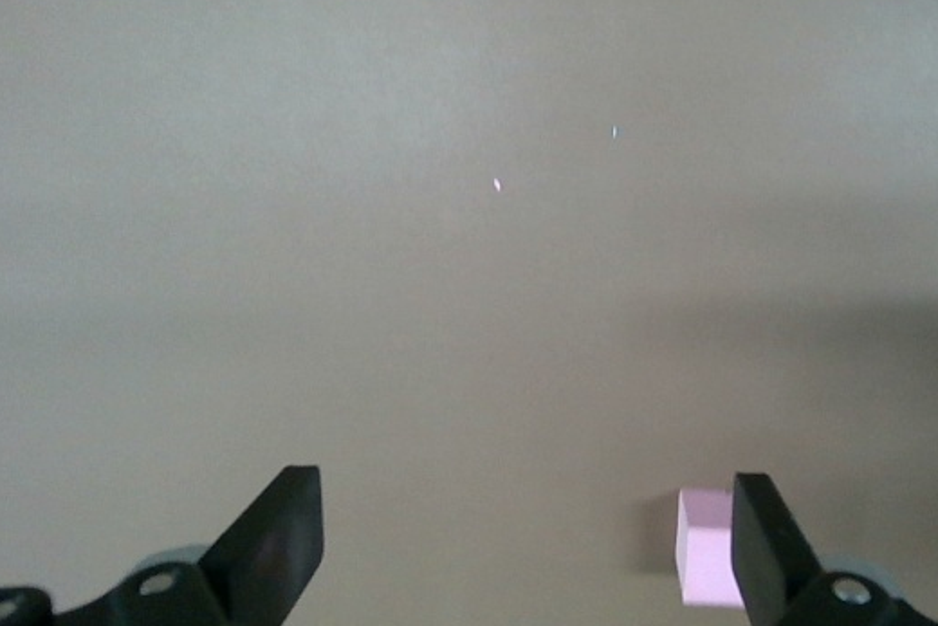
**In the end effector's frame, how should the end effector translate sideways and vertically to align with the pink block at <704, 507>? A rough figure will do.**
12 centimetres to the right and 18 centimetres down.

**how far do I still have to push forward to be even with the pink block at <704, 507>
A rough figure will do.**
~38 centimetres.

